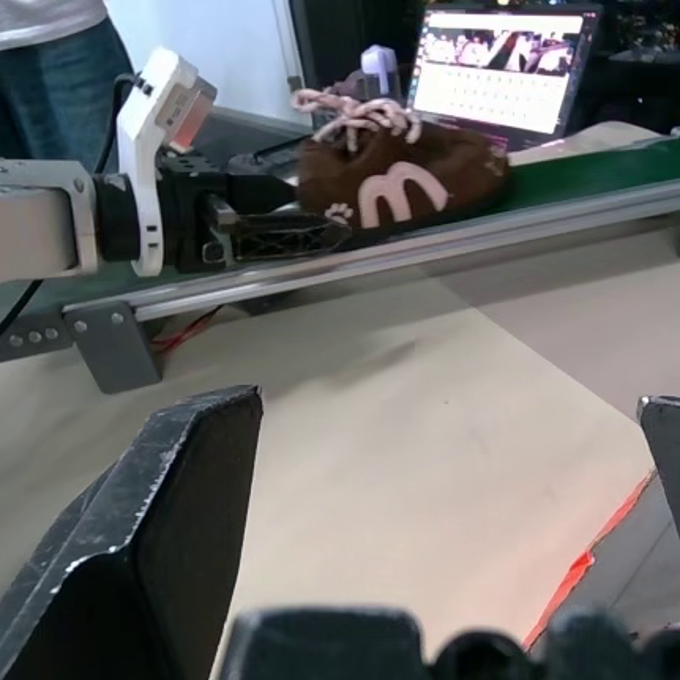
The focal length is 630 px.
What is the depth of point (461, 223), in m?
0.427
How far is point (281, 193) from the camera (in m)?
0.400
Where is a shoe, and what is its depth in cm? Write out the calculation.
Location: (381, 172)
Edges: (299, 161), (504, 188)
Size in pixels = sqrt((504 - 299)^2 + (188 - 161)^2) = 207 px
True size ≈ 14.4 cm
Depth = focal length * true size / size in pixels = 630 * 14.4 / 207 = 43.8 cm
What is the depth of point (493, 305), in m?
0.488
